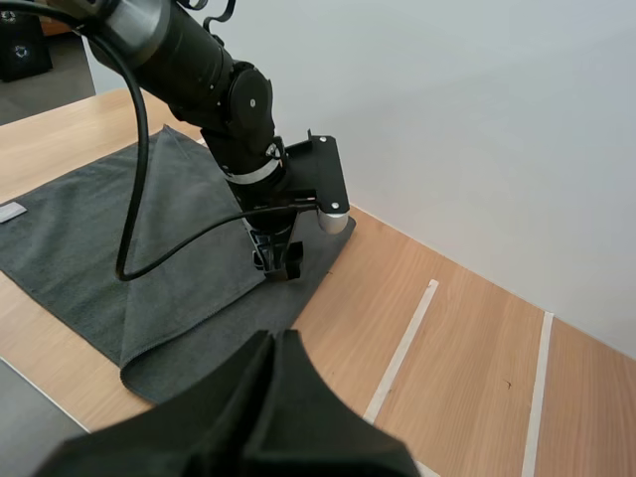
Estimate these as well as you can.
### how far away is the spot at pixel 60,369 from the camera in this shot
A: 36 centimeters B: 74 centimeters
A: 36 centimeters

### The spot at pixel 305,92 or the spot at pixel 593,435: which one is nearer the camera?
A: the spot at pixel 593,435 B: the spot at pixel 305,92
A: the spot at pixel 593,435

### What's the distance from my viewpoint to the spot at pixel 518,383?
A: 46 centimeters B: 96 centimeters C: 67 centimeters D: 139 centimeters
A: 46 centimeters

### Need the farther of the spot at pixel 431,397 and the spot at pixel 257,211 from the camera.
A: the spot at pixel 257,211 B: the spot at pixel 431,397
B: the spot at pixel 431,397

